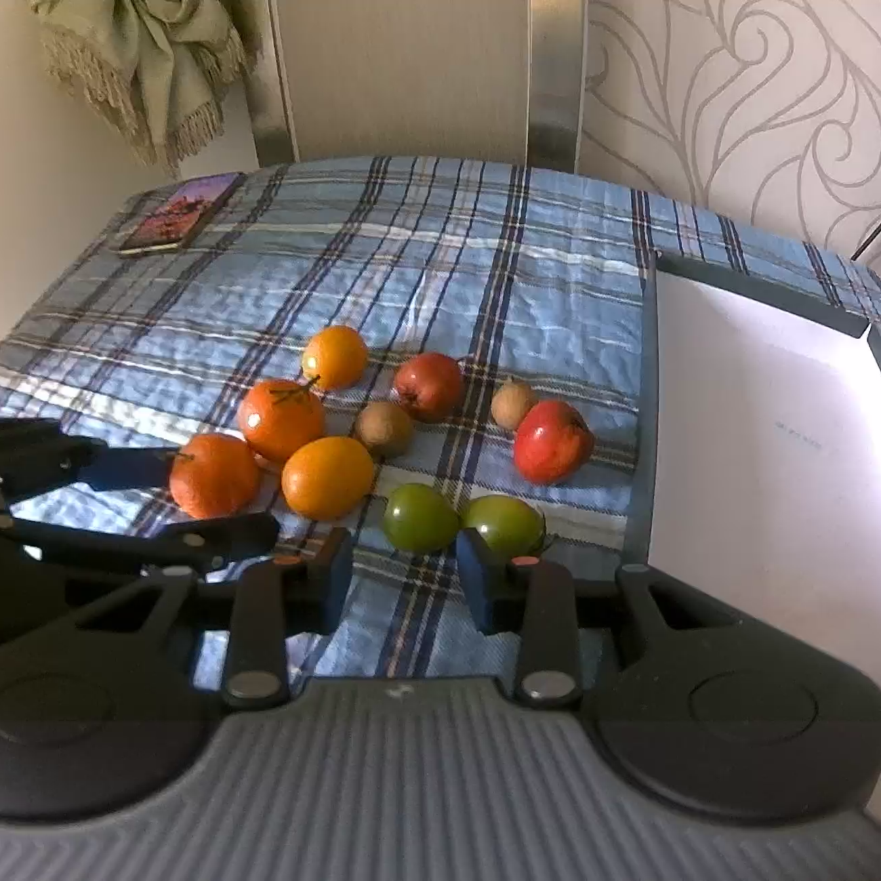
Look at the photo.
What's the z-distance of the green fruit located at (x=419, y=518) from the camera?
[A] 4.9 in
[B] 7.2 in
[B] 7.2 in
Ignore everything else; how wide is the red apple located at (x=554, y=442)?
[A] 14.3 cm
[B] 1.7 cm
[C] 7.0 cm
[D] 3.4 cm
[D] 3.4 cm
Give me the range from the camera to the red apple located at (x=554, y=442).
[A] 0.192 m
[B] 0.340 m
[A] 0.192 m
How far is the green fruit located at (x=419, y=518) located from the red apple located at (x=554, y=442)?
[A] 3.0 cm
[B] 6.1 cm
[B] 6.1 cm
